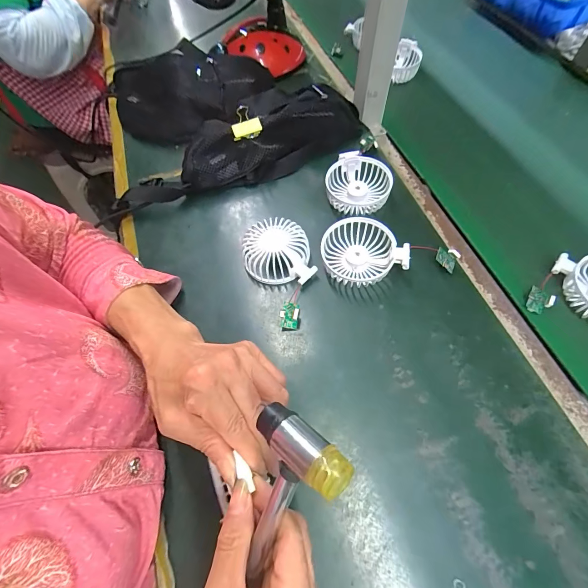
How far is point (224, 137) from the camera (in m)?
0.49
